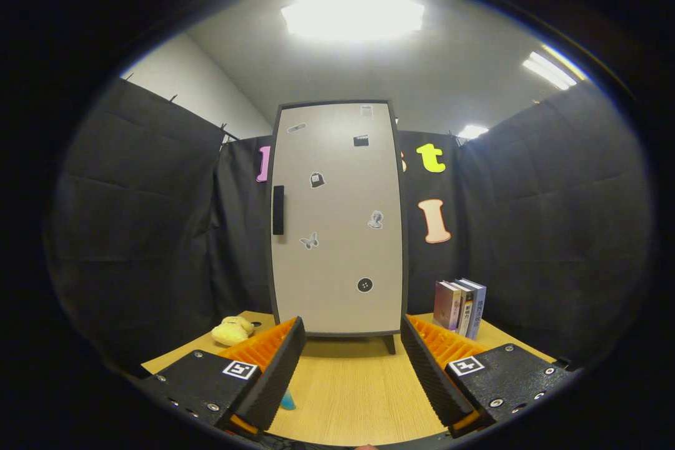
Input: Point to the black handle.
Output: (278,210)
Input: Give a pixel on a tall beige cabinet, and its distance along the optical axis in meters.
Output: (337,219), 0.509 metres
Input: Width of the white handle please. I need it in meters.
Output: I can't see the white handle here.
